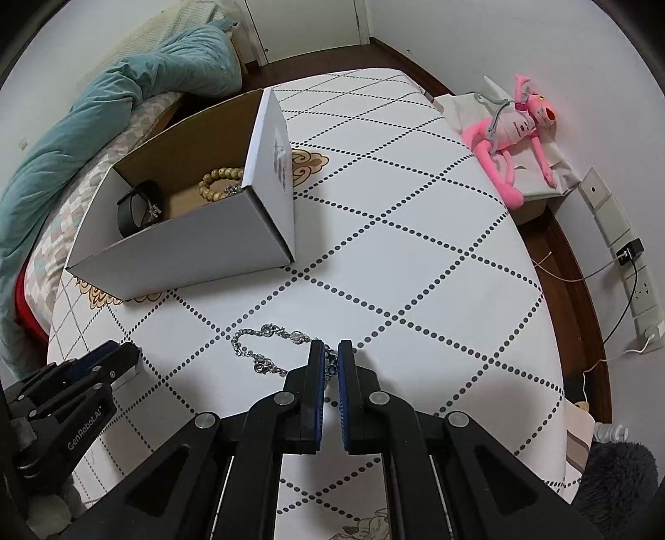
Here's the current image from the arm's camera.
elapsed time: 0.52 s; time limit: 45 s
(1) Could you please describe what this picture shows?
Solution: A black two-fingered gripper is over a silver-coloured bracelet on a table with a white patterned cover, near an open box holding more bracelets, with a bed and a pink plush toy in the background.
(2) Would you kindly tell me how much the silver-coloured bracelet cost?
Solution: I'm sorry, the photo can't show its price.
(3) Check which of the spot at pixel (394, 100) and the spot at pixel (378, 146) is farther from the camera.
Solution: The spot at pixel (394, 100)
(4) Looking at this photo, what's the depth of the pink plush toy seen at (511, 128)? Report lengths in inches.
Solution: ~17.0in
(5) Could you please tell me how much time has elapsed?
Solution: 0.52 s have elapsed.
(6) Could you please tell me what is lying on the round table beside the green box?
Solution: The box is actually white; a silver-coloured chain bracelet lies beside it.
